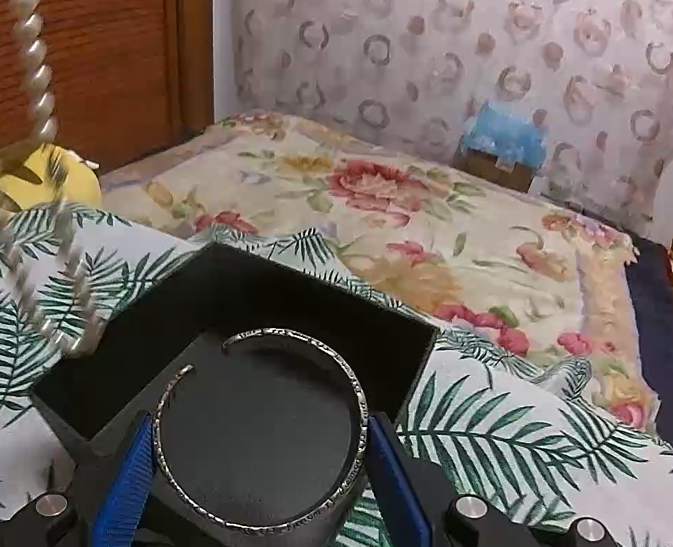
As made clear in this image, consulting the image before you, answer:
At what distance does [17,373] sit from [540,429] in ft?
1.007

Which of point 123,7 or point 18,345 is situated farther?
point 123,7

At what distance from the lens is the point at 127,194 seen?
0.810 m

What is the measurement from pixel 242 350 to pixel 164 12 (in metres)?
1.263

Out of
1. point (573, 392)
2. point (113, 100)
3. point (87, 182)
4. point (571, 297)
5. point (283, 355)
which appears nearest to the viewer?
point (283, 355)

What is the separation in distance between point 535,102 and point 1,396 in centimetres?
203.4

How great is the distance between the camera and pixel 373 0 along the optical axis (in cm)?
166.8

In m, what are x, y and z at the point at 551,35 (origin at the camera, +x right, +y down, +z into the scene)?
(0.970, -1.032, 1.479)

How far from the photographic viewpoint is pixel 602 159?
1627 mm

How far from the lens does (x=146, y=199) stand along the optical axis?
82.3 cm

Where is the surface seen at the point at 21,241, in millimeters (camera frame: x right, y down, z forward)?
(-274, -35, 304)

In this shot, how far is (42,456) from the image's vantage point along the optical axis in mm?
161

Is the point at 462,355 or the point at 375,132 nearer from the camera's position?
the point at 462,355

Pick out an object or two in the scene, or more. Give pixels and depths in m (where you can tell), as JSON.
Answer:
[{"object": "open black box", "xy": [123, 374], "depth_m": 0.183}, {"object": "silver open bangle", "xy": [263, 514]}, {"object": "necklace", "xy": [24, 54]}]

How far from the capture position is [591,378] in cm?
63.5

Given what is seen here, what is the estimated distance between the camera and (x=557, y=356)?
666 mm

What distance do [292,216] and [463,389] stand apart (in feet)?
2.437

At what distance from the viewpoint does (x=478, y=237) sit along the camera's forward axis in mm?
983
